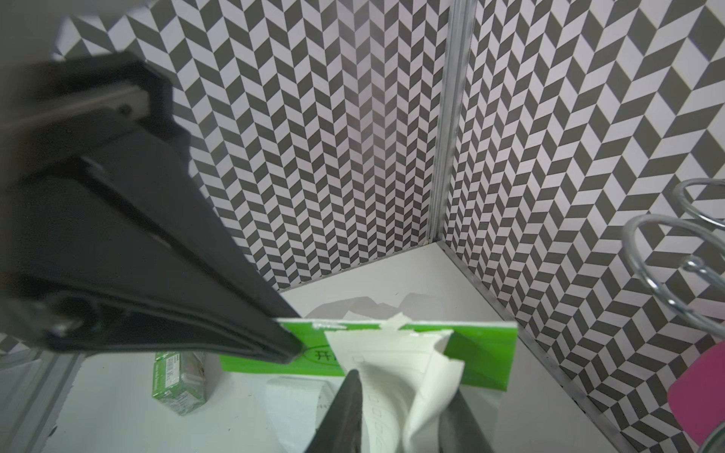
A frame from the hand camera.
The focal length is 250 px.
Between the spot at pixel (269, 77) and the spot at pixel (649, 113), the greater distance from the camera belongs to the spot at pixel (269, 77).
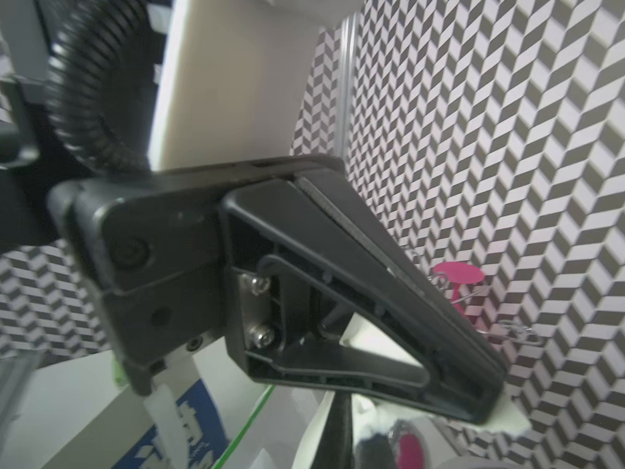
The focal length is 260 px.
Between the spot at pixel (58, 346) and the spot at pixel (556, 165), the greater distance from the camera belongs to the spot at pixel (58, 346).
